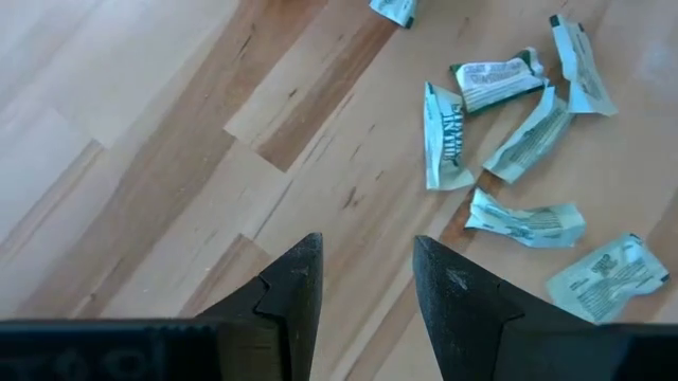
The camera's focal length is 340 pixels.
Relative to the camera, the point at (348, 21) sits at a depth of 206 mm.
The distance separating the point at (609, 193) and the point at (146, 200) is roughly 257 mm.
Measured from the camera, the point at (211, 227) is 185 mm away.
In this image, the depth of the point at (618, 213) is roughly 189 mm.
